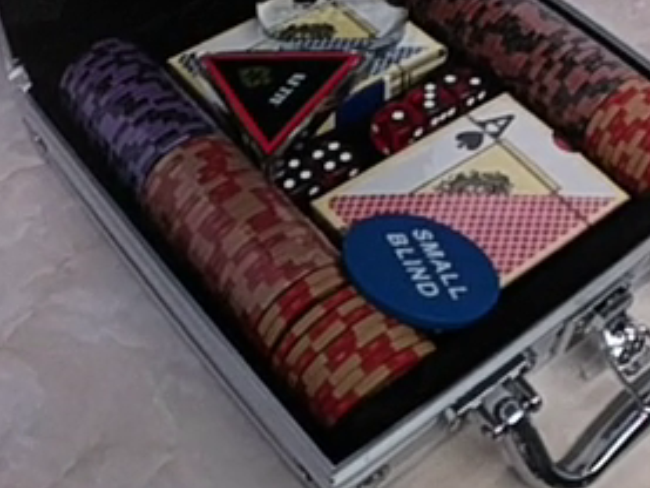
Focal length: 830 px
Is the case @ (205, 331) in front of the red triangle @ (280, 85), as seen from the camera?

Yes

Tell me how far it is between the red triangle @ (280, 85) and the case @ (205, 331). Give it in m.

0.102 m

How much distance separates the camera from the point at (613, 24), in m?

0.375 m

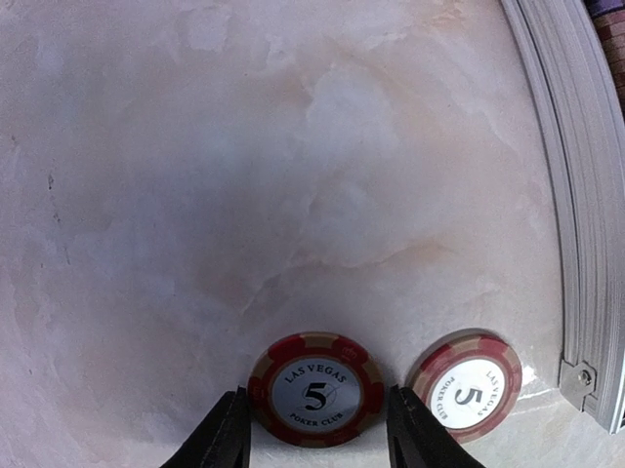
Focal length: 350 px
Tell me how far it is between the chip @ (315, 390) and the table @ (195, 195). Give it in m.

0.065 m

How much distance separates the camera from the chip @ (315, 390), in m?

0.093 m

